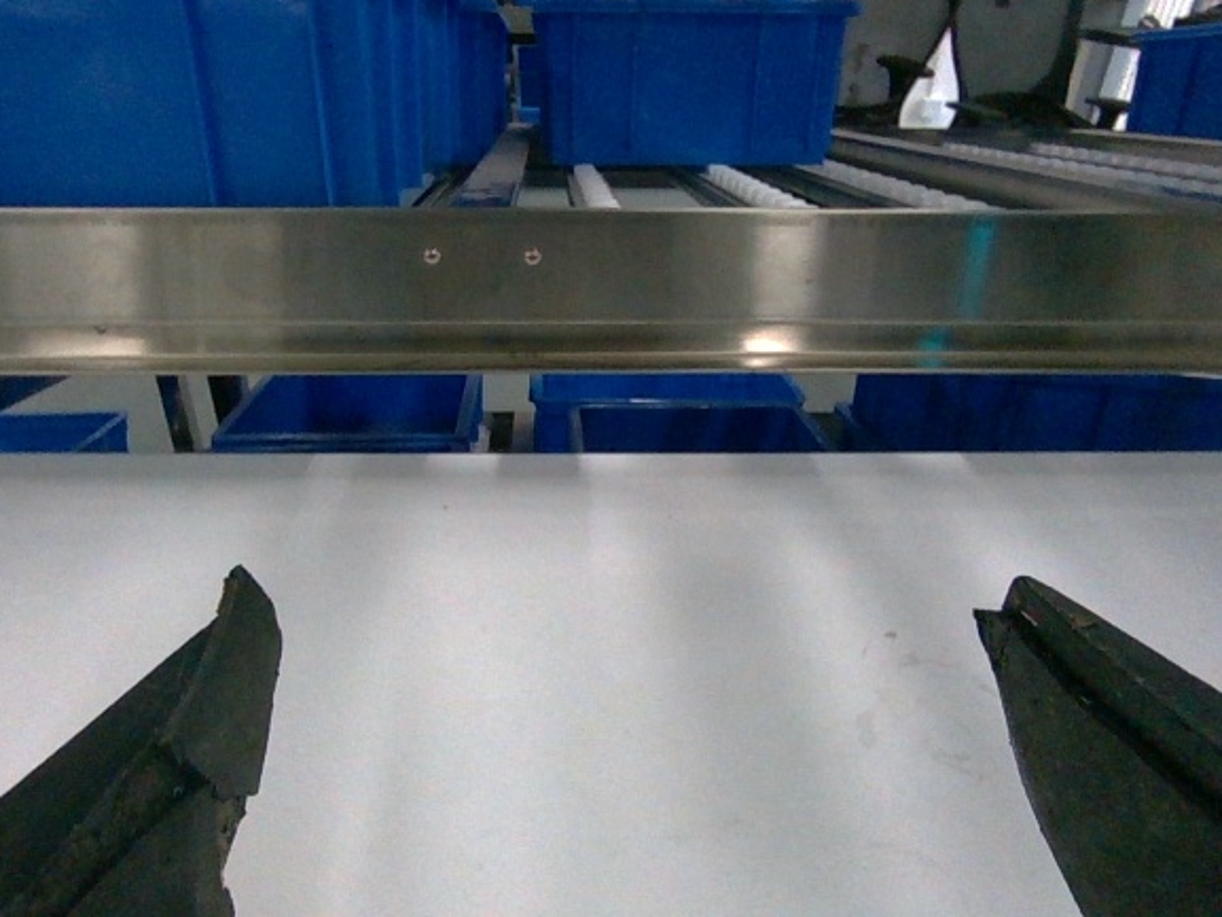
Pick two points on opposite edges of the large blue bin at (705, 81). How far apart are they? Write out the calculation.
Real size ≈ 32.1 cm
Edges: (547, 81), (837, 81)
Size in pixels = 837 - 547 = 290 px
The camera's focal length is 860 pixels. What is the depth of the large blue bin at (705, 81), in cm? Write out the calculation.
Distance = focal length * real size / size in pixels = 860 * 32.1 / 290 = 95.2 cm
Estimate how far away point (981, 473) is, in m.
0.594
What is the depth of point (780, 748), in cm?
38.5
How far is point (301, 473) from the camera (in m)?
0.571
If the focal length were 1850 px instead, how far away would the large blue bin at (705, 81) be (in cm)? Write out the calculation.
Distance = focal length * real size / size in pixels = 1850 * 32.1 / 290 = 204.8 cm
